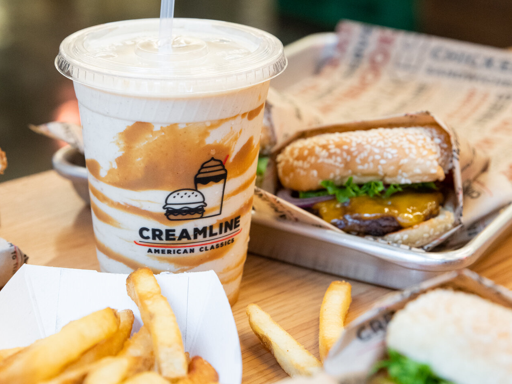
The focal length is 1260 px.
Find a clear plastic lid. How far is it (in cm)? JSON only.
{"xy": [175, 67], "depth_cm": 54.1}
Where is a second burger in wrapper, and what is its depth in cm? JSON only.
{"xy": [373, 179], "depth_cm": 65.2}
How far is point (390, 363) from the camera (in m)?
0.462
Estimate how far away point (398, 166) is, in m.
0.644
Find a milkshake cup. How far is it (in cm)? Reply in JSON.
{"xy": [171, 140], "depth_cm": 53.7}
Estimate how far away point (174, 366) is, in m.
0.479
